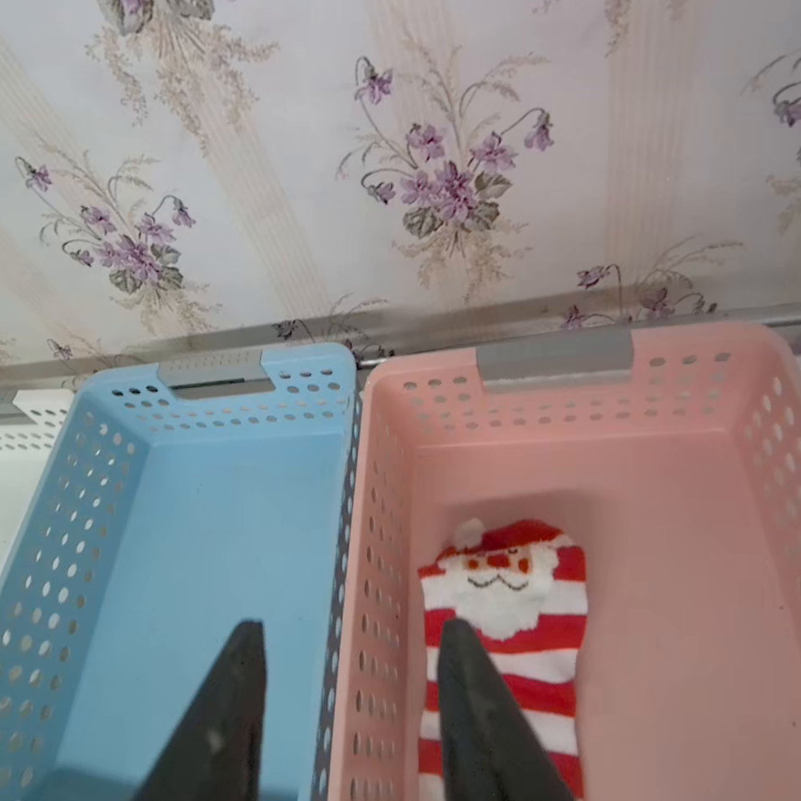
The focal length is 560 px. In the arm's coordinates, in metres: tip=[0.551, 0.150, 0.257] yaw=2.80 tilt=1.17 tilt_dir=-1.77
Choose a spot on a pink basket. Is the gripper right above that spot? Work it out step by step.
Pink basket: pixel (766, 714)
Where the gripper would land: (501, 765)
Error right in the image ~ 0.122 m
Error up in the image ~ 0.016 m
Image right, in the arm's axes = (cos(yaw), sin(yaw)) = (cos(2.80), sin(2.80)) = (-0.942, 0.335)
Image up, in the arm's axes = (-sin(yaw), cos(yaw)) = (-0.335, -0.942)
Move = error right * image right + error up * image up = 0.122 * (-0.942, 0.335) + 0.016 * (-0.335, -0.942) = (-0.120, 0.026) m
New position = tip + move = (0.551, 0.150) + (-0.120, 0.026) = (0.431, 0.176) m
Length of the move = sqrt((-0.120)**2 + 0.026**2) = 0.123 m
Lined up (within 0.02 m)? 0.123 >= 0.02, so no
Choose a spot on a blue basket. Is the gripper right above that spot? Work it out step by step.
Blue basket: pixel (183, 530)
Where the gripper would land: (501, 765)
Error right in the image ~ -0.203 m
Error up in the image ~ 0.133 m
Image right, in the arm's axes = (cos(yaw), sin(yaw)) = (cos(2.80), sin(2.80)) = (-0.942, 0.335)
Image up, in the arm's axes = (-sin(yaw), cos(yaw)) = (-0.335, -0.942)
Move = error right * image right + error up * image up = -0.203 * (-0.942, 0.335) + 0.133 * (-0.335, -0.942) = (0.147, -0.193) m
New position = tip + move = (0.551, 0.150) + (0.147, -0.193) = (0.698, -0.043) m
Length of the move = sqrt(0.147**2 + (-0.193)**2) = 0.243 m
Lined up (within 0.02 m)? 0.243 >= 0.02, so no
